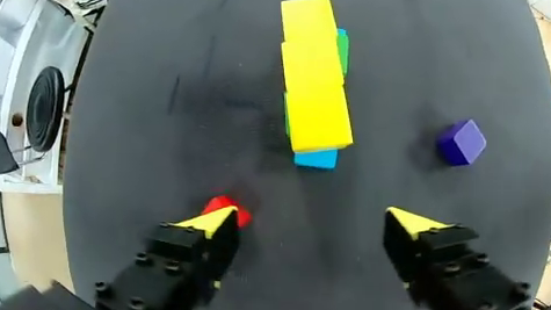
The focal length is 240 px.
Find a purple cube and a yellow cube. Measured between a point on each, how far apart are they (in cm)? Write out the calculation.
Purple cube: pixel (463, 143), depth ≈ 18.2 cm
Yellow cube: pixel (318, 109), depth ≈ 12.5 cm
Difference across the image ≈ 13.1 cm
Depth difference = 18.2 - 12.5 = 5.7 cm
Total distance = √(difference across the image² + depth difference²) = √(13.1² + 5.7²) = 14.3 cm
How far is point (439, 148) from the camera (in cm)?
21.2
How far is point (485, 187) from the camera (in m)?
0.20
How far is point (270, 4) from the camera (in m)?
0.24
